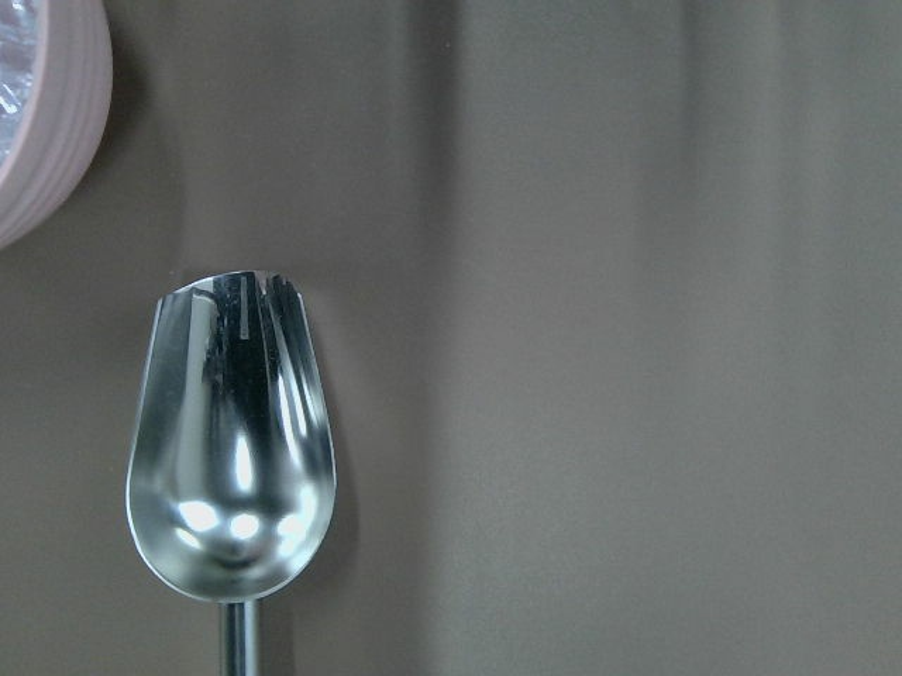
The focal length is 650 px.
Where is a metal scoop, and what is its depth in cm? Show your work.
Location: (230, 492)
Edge pixels: (128, 473), (334, 473)
Apparent size = 334 - 128 = 206 px
True size ~ 9.3 cm
Distance = focal length * true size / apparent size = 650 * 9.3 / 206 = 29.3 cm
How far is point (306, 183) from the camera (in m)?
0.32
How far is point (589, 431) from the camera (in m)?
0.31
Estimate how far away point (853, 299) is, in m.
0.30
